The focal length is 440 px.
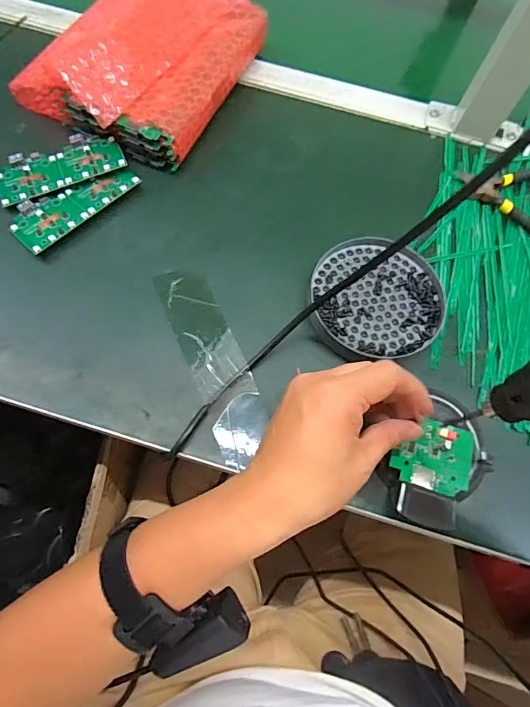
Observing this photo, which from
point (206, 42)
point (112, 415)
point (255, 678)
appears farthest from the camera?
point (206, 42)

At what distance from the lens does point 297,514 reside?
0.26 metres

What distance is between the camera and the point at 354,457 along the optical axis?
0.27 metres

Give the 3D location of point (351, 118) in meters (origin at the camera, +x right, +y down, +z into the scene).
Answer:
(0.093, -0.254, 0.485)

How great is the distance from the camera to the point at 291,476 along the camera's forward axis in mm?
263

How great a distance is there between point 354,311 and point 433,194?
0.564 ft

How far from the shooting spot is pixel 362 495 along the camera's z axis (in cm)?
34.3

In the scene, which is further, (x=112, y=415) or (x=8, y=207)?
(x=8, y=207)

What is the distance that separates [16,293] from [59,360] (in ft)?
0.25

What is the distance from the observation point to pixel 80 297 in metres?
0.38

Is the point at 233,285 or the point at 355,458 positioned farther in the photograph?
the point at 233,285

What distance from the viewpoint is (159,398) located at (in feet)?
1.15

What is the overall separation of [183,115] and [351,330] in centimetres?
24.8

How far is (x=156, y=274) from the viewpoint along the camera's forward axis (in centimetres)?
39.1

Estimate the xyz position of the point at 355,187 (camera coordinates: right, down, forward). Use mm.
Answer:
(93, -172, 462)

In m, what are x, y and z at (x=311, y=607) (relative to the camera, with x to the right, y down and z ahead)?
(0.057, 0.311, 0.549)

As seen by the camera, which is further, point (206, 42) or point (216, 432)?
point (206, 42)

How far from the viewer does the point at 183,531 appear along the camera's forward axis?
0.27 metres

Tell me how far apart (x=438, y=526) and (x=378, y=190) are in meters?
0.32

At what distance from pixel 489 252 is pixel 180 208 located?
29.7cm

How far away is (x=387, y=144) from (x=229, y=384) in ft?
1.05

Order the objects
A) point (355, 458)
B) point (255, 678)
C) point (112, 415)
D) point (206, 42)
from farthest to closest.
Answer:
point (206, 42) → point (255, 678) → point (112, 415) → point (355, 458)

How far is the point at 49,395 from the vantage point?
1.118ft
